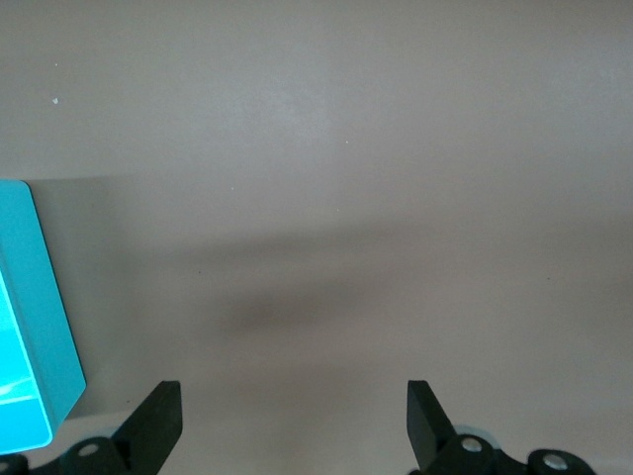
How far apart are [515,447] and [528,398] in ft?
0.30

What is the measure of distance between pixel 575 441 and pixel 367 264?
0.48m

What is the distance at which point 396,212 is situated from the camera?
524mm

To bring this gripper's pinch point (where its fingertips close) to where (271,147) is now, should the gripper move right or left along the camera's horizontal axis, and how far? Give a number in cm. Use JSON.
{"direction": "left", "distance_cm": 5.1}

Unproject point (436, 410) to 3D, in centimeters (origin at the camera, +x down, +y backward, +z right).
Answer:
(5.5, -12.4, 3.8)

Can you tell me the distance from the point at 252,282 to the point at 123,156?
23.1 cm

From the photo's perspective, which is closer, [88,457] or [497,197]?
[88,457]

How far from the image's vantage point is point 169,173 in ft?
1.60

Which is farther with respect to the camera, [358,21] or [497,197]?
[497,197]

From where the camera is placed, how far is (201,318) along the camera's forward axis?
537 mm

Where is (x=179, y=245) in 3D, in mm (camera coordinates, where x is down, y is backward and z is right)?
(6, -512, -187)

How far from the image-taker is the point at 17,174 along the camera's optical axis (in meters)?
0.47

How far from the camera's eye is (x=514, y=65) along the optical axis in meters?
0.49

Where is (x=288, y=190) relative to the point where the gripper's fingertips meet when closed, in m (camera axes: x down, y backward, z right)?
(-0.130, -0.342, -0.031)

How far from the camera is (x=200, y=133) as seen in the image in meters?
0.48

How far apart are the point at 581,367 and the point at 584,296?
12.2 centimetres

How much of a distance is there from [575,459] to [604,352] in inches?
25.61

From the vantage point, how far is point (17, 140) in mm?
463

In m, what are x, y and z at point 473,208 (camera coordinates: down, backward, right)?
(-0.047, -0.531, 0.214)

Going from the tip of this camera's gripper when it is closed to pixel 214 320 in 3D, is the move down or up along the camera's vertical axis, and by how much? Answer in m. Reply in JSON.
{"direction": "down", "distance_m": 0.048}

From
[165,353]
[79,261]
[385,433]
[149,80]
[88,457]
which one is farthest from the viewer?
[385,433]

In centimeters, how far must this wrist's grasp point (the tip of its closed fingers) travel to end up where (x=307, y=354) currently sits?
41.1

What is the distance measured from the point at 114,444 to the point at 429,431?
94mm

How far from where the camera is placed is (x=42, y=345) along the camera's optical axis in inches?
17.90

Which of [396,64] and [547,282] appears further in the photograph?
[547,282]

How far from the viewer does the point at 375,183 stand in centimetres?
51.3

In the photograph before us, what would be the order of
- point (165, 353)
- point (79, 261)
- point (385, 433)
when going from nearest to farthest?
1. point (79, 261)
2. point (165, 353)
3. point (385, 433)
